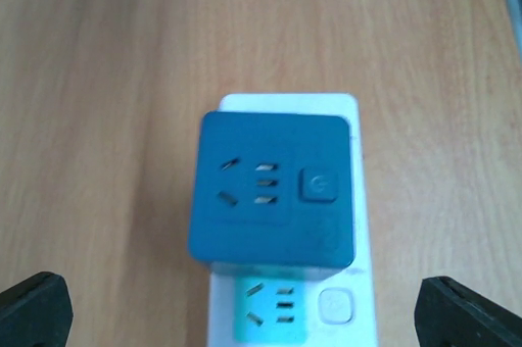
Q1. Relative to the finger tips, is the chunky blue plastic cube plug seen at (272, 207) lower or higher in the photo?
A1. The chunky blue plastic cube plug seen at (272, 207) is higher in the photo.

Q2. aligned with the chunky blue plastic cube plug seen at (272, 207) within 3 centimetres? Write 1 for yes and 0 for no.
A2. 1

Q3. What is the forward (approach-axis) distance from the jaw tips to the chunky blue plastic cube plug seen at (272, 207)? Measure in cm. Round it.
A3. Around 5 centimetres to go.

